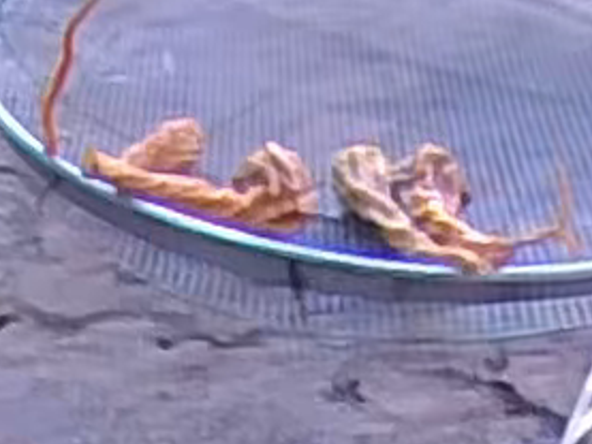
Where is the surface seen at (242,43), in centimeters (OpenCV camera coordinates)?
(-3.9, -12.9, 107.0)

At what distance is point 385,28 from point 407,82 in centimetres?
8.2

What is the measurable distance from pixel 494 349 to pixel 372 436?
0.276 ft

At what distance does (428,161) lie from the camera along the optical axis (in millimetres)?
824

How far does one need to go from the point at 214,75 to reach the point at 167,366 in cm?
32.4

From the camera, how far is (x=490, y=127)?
97.1 centimetres

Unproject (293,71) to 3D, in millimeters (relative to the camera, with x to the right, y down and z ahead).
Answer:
(-2, -106, 1043)

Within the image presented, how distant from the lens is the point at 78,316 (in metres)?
0.80

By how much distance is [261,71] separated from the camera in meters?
1.04

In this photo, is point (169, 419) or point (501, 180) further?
point (501, 180)

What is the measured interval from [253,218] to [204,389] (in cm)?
10.6

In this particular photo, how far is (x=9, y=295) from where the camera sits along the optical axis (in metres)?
0.81

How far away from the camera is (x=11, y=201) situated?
0.90m

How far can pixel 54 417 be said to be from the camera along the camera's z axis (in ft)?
2.37

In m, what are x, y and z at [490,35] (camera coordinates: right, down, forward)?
(0.139, -0.134, 1.073)

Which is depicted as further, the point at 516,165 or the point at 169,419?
the point at 516,165

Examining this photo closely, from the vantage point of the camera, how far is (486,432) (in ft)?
2.30

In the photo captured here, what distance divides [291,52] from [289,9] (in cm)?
6.5

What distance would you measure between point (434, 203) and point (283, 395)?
147mm

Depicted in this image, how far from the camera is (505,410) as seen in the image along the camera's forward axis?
71.5 centimetres
